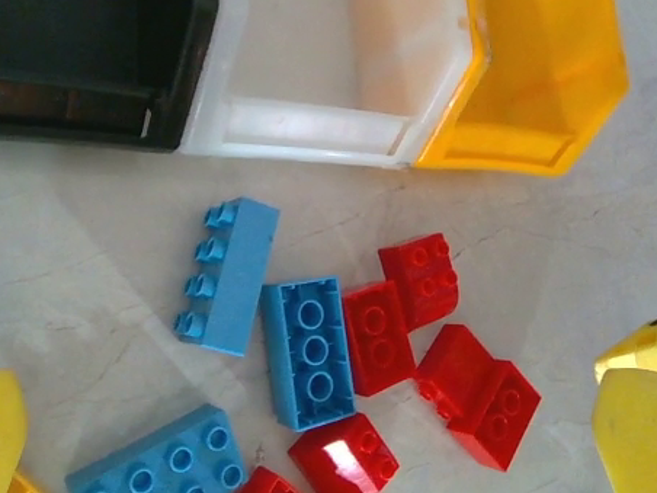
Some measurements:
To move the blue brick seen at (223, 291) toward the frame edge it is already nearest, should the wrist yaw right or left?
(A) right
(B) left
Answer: (A)
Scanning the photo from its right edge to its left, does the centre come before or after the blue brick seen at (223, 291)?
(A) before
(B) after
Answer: (A)
